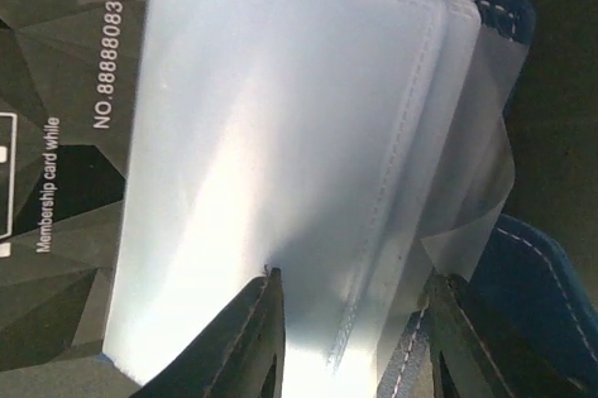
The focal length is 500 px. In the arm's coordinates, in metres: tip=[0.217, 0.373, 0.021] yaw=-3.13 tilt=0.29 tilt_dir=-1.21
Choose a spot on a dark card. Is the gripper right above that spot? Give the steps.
Dark card: at (42, 38)
Spot straight below the gripper: (356, 301)
Error right in the picture ≈ -0.056 m
Error up in the picture ≈ 0.051 m
Picture right, in the arm's axes = (cos(yaw), sin(yaw)) = (cos(-3.13), sin(-3.13)) = (-1.000, -0.012)
Picture up, in the arm's axes = (-sin(yaw), cos(yaw)) = (0.012, -1.000)
Move = error right * picture right + error up * picture up = -0.056 * (-1.000, -0.012) + 0.051 * (0.012, -1.000) = (0.057, -0.050) m
Goal = tip + move = (0.217, 0.373) + (0.057, -0.050) = (0.274, 0.323) m
Length of the move = sqrt(0.057^2 + (-0.050)^2) = 0.076 m
Lined up (within 0.02 m)? 0.076 >= 0.02, so no
